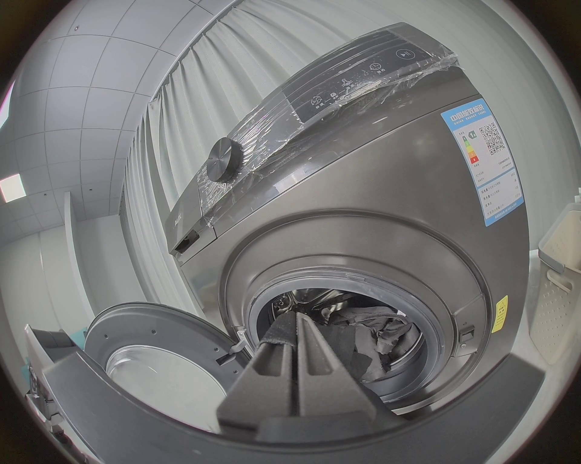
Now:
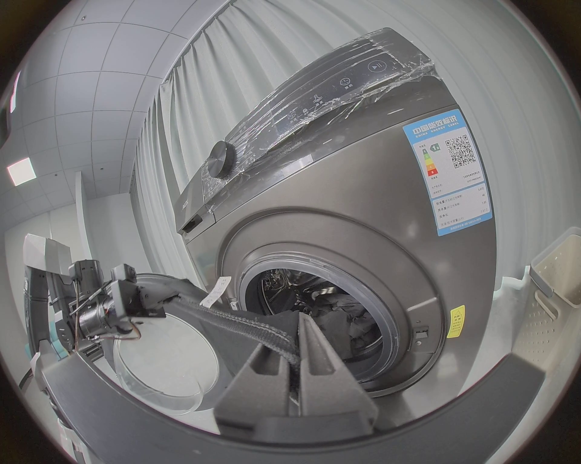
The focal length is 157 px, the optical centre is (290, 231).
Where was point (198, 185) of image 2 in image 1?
[191, 198]
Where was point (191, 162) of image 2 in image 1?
[180, 179]
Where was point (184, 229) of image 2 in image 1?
[177, 249]
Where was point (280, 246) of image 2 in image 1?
[303, 260]
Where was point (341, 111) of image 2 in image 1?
[376, 95]
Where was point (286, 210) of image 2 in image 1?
[312, 214]
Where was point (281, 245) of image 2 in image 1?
[304, 259]
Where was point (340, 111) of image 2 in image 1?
[375, 95]
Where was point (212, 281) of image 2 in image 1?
[210, 306]
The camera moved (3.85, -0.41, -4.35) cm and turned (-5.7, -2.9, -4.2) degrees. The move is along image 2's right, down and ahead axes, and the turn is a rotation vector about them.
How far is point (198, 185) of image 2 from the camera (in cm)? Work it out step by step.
Match in image 1: (191, 198)
Lens distortion: too large to triangulate
Depth: about 28.5 cm
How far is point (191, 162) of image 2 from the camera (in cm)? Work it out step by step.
Match in image 1: (180, 179)
Lens distortion: too large to triangulate
Depth: about 110.0 cm
